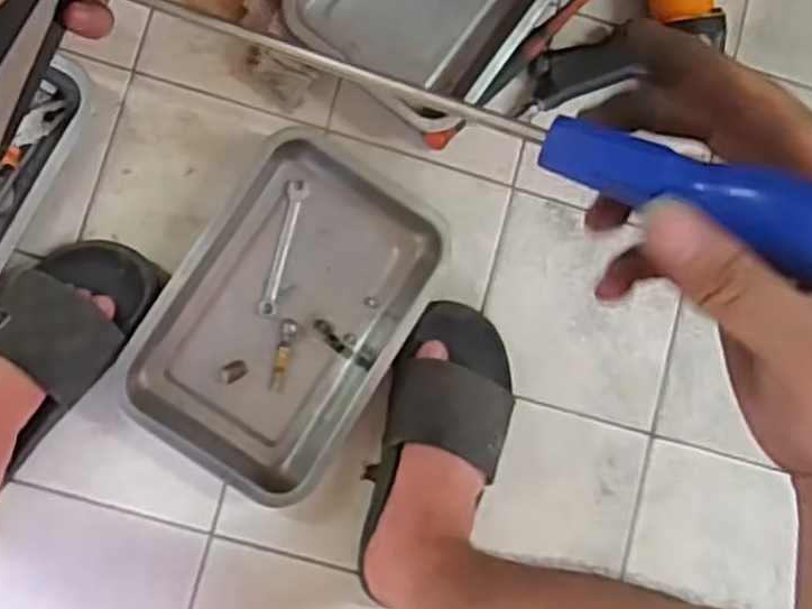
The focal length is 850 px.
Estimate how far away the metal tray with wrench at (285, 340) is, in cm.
80.3
